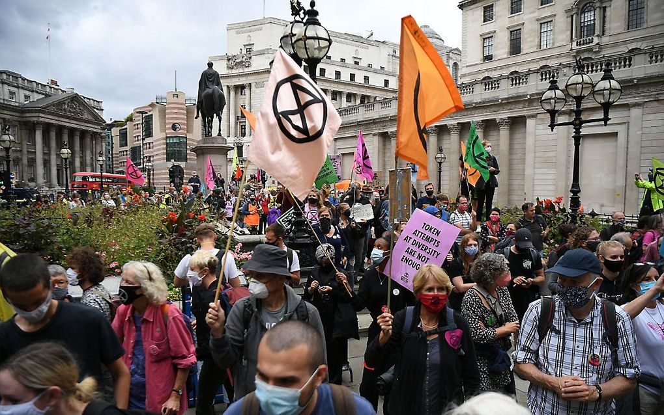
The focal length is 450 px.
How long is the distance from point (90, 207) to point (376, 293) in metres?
12.8

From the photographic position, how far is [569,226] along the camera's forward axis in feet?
27.0

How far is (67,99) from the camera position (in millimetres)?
75531

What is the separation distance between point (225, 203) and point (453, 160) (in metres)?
18.4

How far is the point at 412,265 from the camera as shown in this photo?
4758 millimetres

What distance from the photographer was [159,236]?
9.07 metres

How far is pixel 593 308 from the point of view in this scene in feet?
10.2

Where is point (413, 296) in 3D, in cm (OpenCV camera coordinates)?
(91, 100, 500)

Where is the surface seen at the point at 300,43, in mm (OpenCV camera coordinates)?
(-487, -2557, 6996)

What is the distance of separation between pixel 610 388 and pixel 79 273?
4196mm

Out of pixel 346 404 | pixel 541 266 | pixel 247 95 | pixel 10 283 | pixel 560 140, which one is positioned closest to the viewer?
pixel 346 404

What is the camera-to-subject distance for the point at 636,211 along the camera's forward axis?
21588 millimetres

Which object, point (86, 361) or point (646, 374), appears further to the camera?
point (646, 374)

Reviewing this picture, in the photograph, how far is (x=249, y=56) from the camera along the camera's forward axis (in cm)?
7980

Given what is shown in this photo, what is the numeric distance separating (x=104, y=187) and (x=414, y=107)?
52484 millimetres

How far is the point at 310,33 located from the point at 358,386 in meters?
5.13

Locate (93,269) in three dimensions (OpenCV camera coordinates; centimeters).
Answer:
(-209, 55, 394)

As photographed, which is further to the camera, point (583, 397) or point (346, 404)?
point (583, 397)

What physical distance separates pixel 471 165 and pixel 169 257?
818 centimetres

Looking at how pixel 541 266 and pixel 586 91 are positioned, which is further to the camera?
pixel 586 91

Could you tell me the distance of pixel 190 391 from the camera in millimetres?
5089

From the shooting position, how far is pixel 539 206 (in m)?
12.5

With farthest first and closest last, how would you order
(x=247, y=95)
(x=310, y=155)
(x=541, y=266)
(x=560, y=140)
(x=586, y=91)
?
(x=247, y=95), (x=560, y=140), (x=586, y=91), (x=541, y=266), (x=310, y=155)
